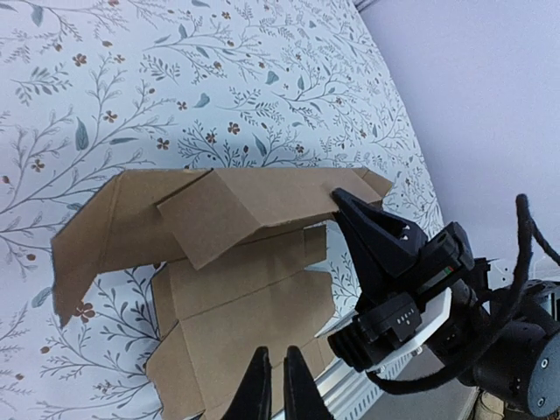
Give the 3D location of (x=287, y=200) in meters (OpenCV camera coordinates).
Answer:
(0.006, -0.003, 0.178)

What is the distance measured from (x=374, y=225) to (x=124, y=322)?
0.221m

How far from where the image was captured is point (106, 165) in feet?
0.808

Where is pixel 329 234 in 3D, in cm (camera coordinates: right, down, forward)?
(7.2, 4.0, 40.5)

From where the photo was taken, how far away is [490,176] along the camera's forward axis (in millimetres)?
619

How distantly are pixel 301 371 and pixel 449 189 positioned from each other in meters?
0.783

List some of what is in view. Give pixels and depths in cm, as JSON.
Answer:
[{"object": "box", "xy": [237, 298], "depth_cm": 26.5}]

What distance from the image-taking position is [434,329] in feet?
0.449

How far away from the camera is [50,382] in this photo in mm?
168

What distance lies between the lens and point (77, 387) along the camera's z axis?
181 millimetres

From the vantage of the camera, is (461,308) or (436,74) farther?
(436,74)

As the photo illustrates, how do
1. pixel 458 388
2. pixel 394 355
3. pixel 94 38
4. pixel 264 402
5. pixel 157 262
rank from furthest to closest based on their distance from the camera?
1. pixel 458 388
2. pixel 94 38
3. pixel 157 262
4. pixel 394 355
5. pixel 264 402

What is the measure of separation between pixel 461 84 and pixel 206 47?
2.082 ft

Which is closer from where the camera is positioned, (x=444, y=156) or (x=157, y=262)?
(x=157, y=262)

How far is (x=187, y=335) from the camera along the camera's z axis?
22.0cm

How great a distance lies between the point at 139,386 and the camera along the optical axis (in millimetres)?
214

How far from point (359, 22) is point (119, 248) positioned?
31.84 inches

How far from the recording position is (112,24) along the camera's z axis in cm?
27.1
